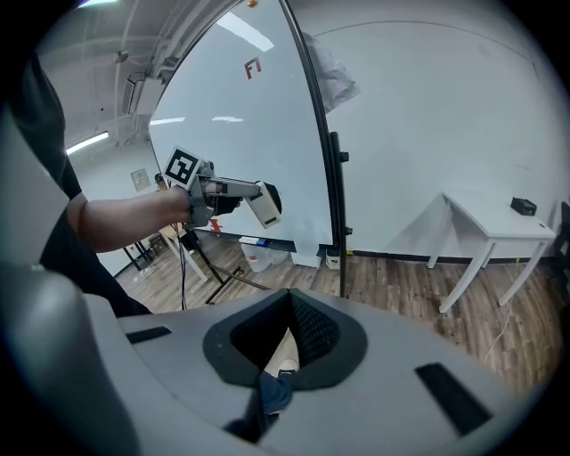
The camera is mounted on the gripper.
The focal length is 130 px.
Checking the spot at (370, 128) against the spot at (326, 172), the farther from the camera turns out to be the spot at (370, 128).
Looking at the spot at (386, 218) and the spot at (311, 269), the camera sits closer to the spot at (386, 218).
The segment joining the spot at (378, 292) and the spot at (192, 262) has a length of 80.6 inches.
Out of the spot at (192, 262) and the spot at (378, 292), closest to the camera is the spot at (378, 292).
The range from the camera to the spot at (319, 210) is 14.8 inches.
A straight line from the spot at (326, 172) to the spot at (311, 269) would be 51.2 inches long.
